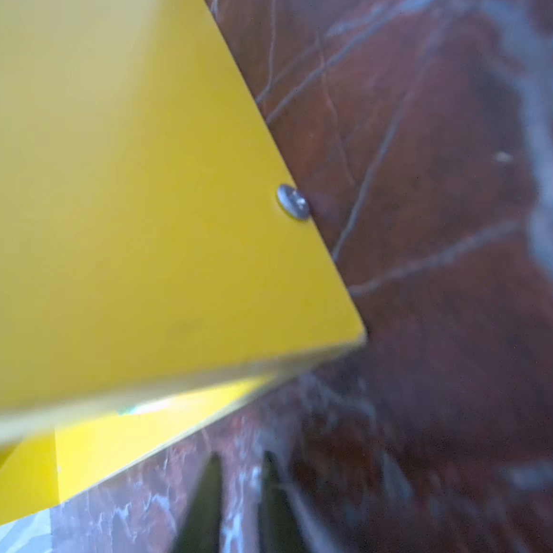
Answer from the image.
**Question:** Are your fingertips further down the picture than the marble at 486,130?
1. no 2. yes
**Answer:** 2

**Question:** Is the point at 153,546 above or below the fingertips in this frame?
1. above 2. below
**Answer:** 2

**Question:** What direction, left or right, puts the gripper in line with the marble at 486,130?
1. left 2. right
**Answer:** 2

